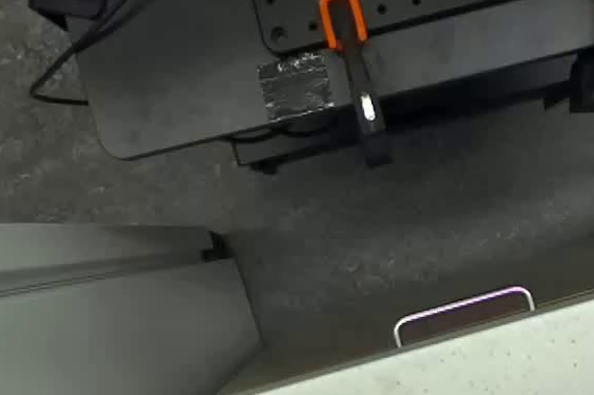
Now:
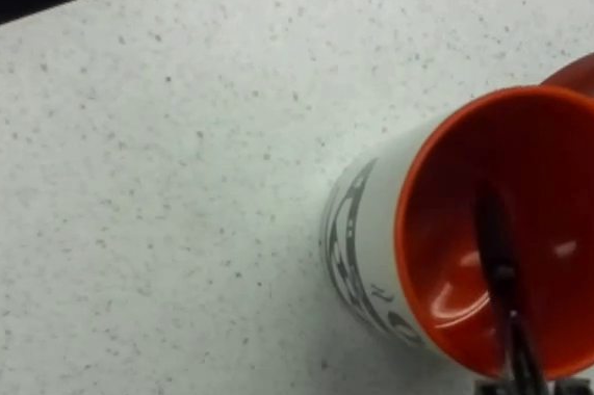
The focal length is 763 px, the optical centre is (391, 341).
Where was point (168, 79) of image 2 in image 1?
[574, 364]
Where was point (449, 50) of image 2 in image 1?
out of view
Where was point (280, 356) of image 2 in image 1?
out of view
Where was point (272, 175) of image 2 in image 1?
out of view
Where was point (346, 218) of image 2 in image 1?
out of view
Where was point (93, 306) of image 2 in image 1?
out of view
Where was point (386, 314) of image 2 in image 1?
out of view
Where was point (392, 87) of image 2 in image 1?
out of view
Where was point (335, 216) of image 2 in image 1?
out of view
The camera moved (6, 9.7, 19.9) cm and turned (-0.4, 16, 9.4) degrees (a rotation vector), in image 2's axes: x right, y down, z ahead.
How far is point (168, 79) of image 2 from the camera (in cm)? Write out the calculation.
Same point in image 1: (574, 364)
Lens distortion: small
Corrected for the turn = (574, 364) rotated by (0.4, -16, -9.4) degrees = (359, 346)
Shift in y = 346 − 79 = 267 px
Pixels from centre = 346 − 341 = 5 px
Depth = (focal length × move down − pixels from centre × move ahead) / shift = (763 × 9.7 − 5 × 19.9) / 267 = (7401.1 − 99.5) / 267 = 7301.6 / 267 = 27.3 cm
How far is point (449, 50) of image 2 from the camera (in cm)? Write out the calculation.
Same point in image 1: out of view, so can't triangulate
Estimated depth ≈ 30.0 cm
